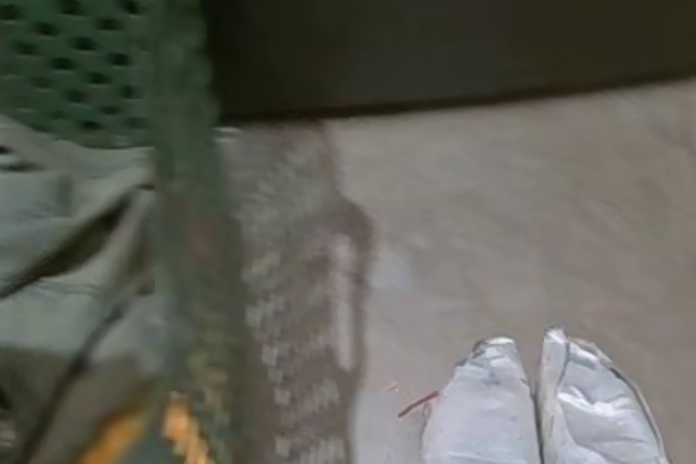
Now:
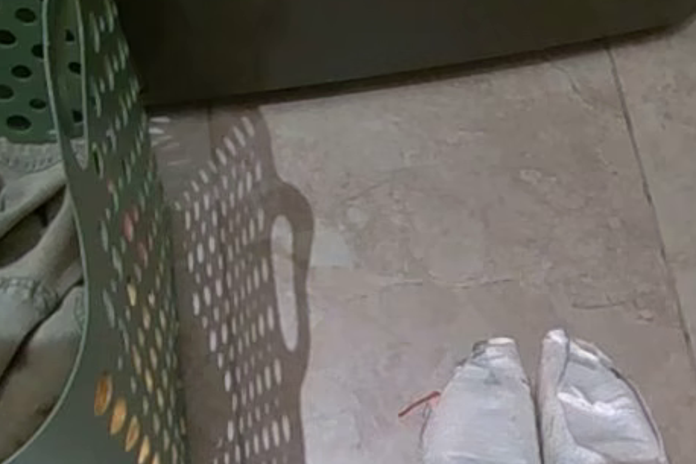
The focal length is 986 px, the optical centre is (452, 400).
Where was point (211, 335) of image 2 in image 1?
[267, 350]
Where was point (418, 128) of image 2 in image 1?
[484, 153]
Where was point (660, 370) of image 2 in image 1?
out of view
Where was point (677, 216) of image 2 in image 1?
out of view
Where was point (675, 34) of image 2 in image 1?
out of view
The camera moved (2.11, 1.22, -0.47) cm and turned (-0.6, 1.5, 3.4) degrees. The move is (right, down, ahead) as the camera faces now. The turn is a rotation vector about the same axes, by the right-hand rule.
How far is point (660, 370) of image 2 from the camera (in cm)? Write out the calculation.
In image 1: out of view, so can't triangulate
Depth ≈ 72.4 cm
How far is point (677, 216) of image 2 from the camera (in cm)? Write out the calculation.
In image 1: out of view, so can't triangulate
Depth ≈ 76.9 cm
